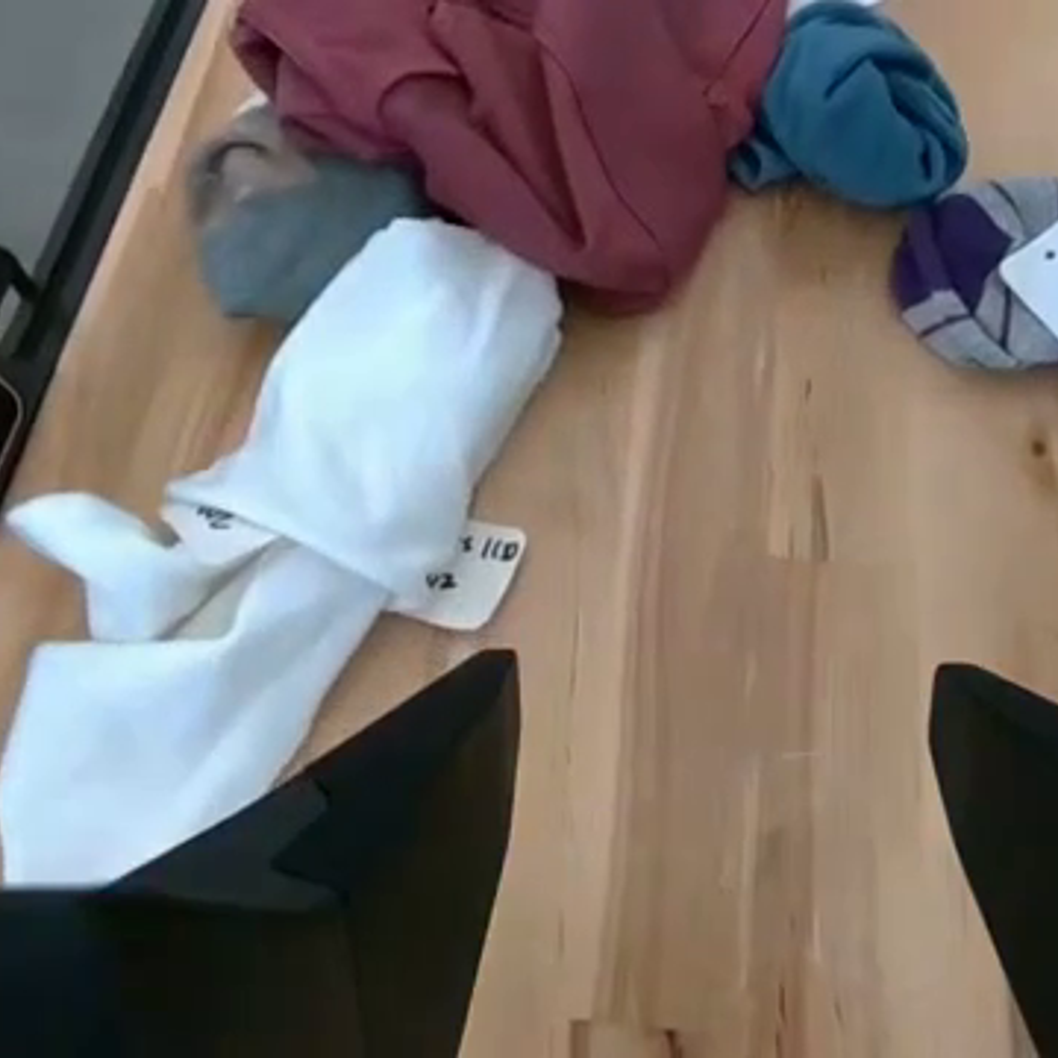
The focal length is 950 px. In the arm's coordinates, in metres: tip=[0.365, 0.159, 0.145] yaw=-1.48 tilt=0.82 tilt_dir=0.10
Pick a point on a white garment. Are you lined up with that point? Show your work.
White garment: at (163, 709)
Where the gripper would land if lowered vertically: (691, 866)
Offset right in the picture ≈ -0.130 m
Offset up in the picture ≈ 0.033 m
Picture right, in the arm's axes = (cos(yaw), sin(yaw)) = (cos(-1.48), sin(-1.48)) = (0.091, -0.996)
Picture up, in the arm's axes = (-sin(yaw), cos(yaw)) = (0.996, 0.091)
Move = offset right · picture right + offset up · picture up = -0.130 · (0.091, -0.996) + 0.033 · (0.996, 0.091) = (0.021, 0.132) m
Goal = tip + move = (0.365, 0.159) + (0.021, 0.132) = (0.386, 0.291) m
Distance to move = √(0.021² + 0.132²) = 0.134 m
Lined up (within 0.02 m)? 0.134 ≥ 0.02, so no
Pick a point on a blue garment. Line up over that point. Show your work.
Blue garment: at (856, 121)
Where the gripper would land if lowered vertically: (691, 866)
Offset right in the picture ≈ 0.056 m
Offset up in the picture ≈ 0.219 m
Picture right, in the arm's axes = (cos(yaw), sin(yaw)) = (cos(-1.48), sin(-1.48)) = (0.091, -0.996)
Picture up, in the arm's axes = (-sin(yaw), cos(yaw)) = (0.996, 0.091)
Move = offset right · picture right + offset up · picture up = 0.056 · (0.091, -0.996) + 0.219 · (0.996, 0.091) = (0.223, -0.036) m
Goal = tip + move = (0.365, 0.159) + (0.223, -0.036) = (0.588, 0.123) m
Distance to move = √(0.223² + (-0.036)²) = 0.226 m
Already lined up (within 0.02 m)? 0.226 ≥ 0.02, so no
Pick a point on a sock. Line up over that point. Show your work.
Sock: at (295, 207)
Where the gripper would land if lowered vertically: (691, 866)
Offset right in the picture ≈ -0.114 m
Offset up in the picture ≈ 0.180 m
Picture right, in the arm's axes = (cos(yaw), sin(yaw)) = (cos(-1.48), sin(-1.48)) = (0.091, -0.996)
Picture up, in the arm's axes = (-sin(yaw), cos(yaw)) = (0.996, 0.091)
Move = offset right · picture right + offset up · picture up = -0.114 · (0.091, -0.996) + 0.180 · (0.996, 0.091) = (0.169, 0.130) m
Goal = tip + move = (0.365, 0.159) + (0.169, 0.130) = (0.534, 0.289) m
Distance to move = √(0.169² + 0.130²) = 0.213 m
Already lined up (within 0.02 m)? 0.213 ≥ 0.02, so no
